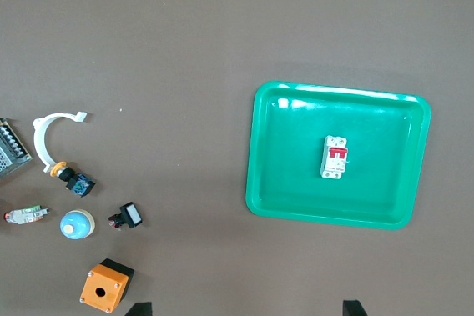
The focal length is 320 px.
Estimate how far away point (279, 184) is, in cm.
66.7
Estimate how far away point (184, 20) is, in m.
0.611
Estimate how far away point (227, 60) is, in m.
0.622
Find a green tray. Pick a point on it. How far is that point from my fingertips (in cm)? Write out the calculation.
Where the fingertips would meet: pixel (247, 307), depth ≈ 16.4 cm
Green tray: pixel (385, 126), depth ≈ 63.2 cm
Forward = object depth − fingertip depth = 63.2 − 16.4 = 46.8 cm
Right of the fingertips ≈ 23.9 cm
Down from the fingertips ≈ -18.4 cm
Distance = √(forward² + right² + down²) = √(46.8² + 23.9² + (-18.4)²) = 55.7 cm
